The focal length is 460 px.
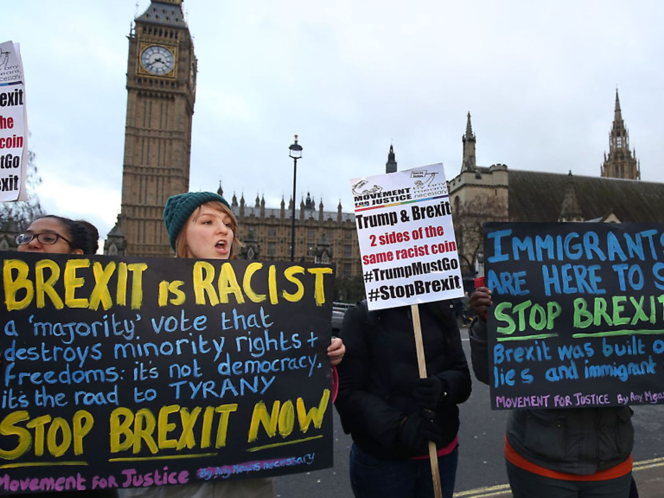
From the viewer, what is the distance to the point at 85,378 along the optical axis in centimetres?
239

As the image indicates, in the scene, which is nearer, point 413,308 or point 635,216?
point 413,308

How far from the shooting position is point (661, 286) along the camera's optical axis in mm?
2757

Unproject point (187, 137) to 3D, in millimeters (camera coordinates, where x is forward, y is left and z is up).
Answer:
(69758, 21171, 16480)

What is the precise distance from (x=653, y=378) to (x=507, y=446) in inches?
38.3

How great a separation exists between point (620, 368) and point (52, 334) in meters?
3.16

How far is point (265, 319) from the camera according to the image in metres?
2.55

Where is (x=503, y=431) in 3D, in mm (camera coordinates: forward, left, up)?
(5904, -2264, -2407)

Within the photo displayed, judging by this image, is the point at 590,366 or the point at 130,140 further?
the point at 130,140

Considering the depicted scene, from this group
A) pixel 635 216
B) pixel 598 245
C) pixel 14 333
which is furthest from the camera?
pixel 635 216

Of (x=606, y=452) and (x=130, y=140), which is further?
(x=130, y=140)

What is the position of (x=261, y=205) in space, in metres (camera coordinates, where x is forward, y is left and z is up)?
(80.12, 11.94, 7.49)

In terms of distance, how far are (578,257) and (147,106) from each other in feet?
229

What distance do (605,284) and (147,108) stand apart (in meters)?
69.8

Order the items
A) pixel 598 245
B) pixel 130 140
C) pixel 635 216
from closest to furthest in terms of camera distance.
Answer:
pixel 598 245
pixel 635 216
pixel 130 140

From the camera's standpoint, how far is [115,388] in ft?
7.83

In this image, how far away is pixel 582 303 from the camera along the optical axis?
2740mm

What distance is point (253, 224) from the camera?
3073 inches

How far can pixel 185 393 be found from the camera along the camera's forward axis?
2419 mm

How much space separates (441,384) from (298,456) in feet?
2.83

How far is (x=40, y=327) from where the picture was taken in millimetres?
2384

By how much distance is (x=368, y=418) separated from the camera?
2545 millimetres

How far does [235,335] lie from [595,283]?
86.2 inches
